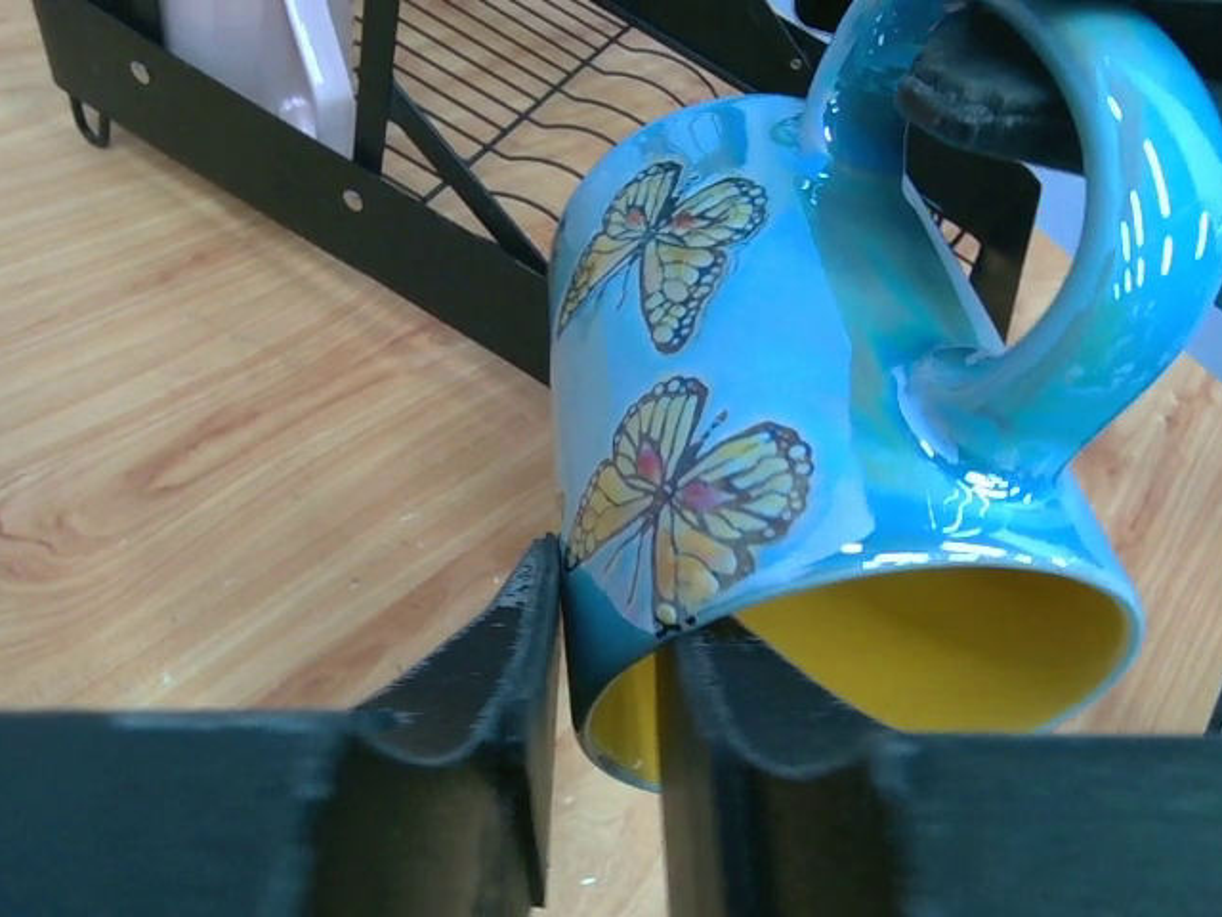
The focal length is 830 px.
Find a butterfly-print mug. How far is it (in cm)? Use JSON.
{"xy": [818, 447], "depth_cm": 10.6}
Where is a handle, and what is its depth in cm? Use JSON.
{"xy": [1009, 405], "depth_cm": 9.8}
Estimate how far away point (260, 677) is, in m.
0.263
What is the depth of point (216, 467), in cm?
29.5
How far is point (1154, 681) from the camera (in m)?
0.384
